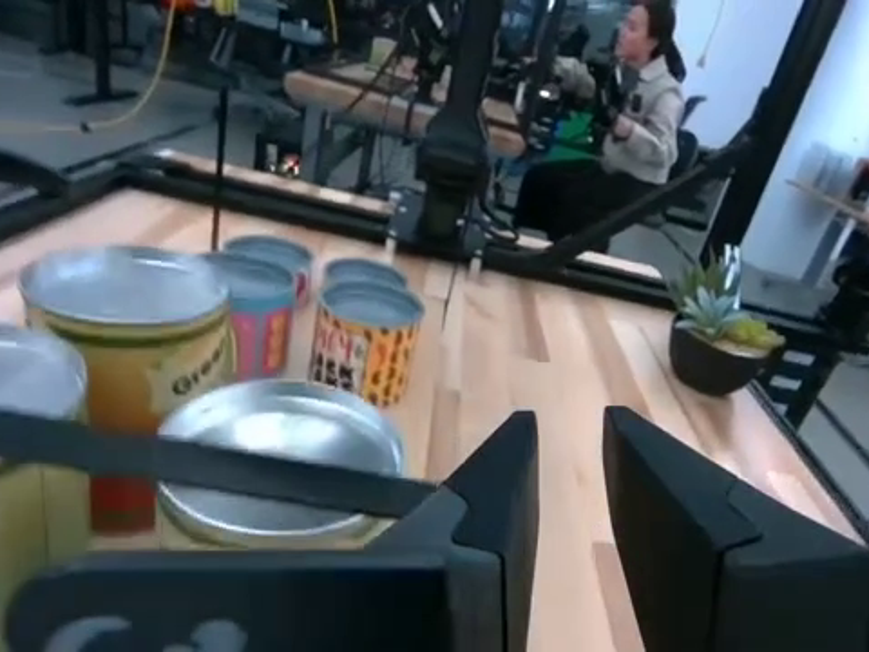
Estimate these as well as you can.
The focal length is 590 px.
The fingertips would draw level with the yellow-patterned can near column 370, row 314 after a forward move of 23.7 centimetres.
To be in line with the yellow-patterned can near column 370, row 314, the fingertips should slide 9.7 centimetres left.
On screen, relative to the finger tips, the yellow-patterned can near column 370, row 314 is higher.
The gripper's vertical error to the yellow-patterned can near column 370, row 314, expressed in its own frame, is 5.4 centimetres down.
